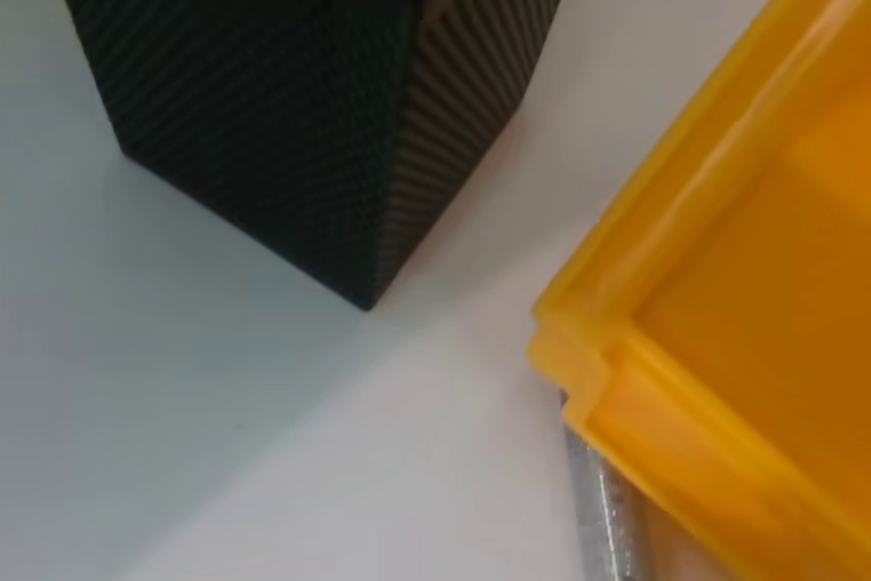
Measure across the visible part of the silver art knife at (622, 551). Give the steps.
Real span: about 1.3 cm
Endpoints: (582, 557), (646, 548)
Span in pixels = sqrt((646 - 582)^2 + (557 - 548)^2) = 65 px
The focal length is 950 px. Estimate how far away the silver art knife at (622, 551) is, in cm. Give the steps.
Depth = focal length * real span / span in pixels = 950 * 1.3 / 65 = 19.0 cm
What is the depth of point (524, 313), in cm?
22.3
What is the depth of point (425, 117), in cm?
15.8
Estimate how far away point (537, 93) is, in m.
0.243
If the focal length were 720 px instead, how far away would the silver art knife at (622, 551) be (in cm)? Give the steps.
Depth = focal length * real span / span in pixels = 720 * 1.3 / 65 = 14.4 cm
